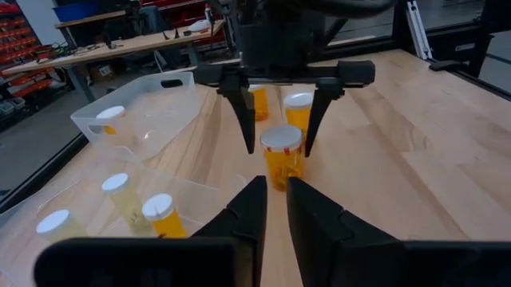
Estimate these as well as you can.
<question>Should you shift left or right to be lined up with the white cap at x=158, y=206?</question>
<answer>Left.</answer>
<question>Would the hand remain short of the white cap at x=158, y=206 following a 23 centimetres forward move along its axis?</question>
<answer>Nope.</answer>
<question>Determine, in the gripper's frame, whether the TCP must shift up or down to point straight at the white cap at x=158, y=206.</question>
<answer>Down.</answer>
